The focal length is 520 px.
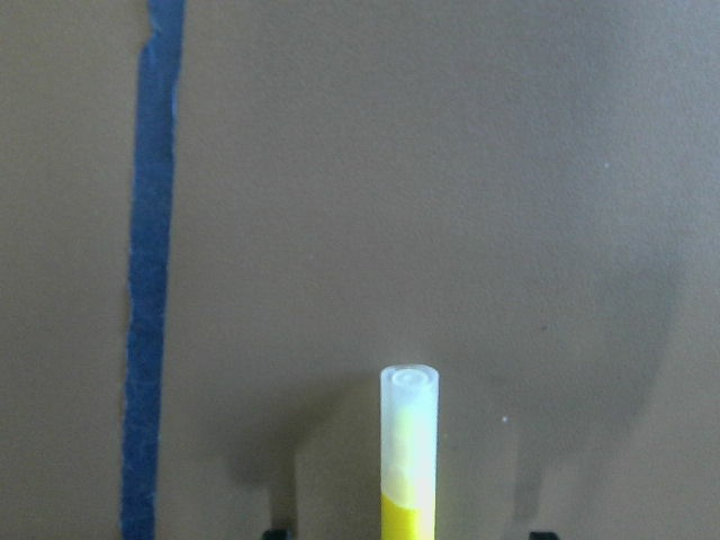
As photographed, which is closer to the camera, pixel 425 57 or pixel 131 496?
pixel 425 57

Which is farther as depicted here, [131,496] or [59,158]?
[131,496]

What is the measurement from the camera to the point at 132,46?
4.90 inches

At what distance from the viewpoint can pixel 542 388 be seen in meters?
0.152

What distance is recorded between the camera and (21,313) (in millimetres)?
137

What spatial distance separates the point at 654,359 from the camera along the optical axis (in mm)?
153

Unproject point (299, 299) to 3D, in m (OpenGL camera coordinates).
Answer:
(-0.017, -0.009, -0.141)

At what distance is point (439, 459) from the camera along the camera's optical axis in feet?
0.509

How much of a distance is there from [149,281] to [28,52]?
0.201ft

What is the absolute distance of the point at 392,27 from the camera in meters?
0.128

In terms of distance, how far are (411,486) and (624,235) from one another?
91 millimetres

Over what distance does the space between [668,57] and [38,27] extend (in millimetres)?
156

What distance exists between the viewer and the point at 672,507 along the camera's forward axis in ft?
0.542

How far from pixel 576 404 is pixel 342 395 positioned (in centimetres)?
7.0

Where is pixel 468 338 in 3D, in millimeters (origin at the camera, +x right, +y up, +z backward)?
(30, -20, -147)

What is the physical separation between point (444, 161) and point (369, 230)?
0.027 m

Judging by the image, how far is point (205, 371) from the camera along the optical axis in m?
0.144

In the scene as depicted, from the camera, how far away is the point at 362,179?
0.444ft

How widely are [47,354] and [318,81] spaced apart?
102 mm

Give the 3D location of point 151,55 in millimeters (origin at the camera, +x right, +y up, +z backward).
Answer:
(-51, 51, -125)
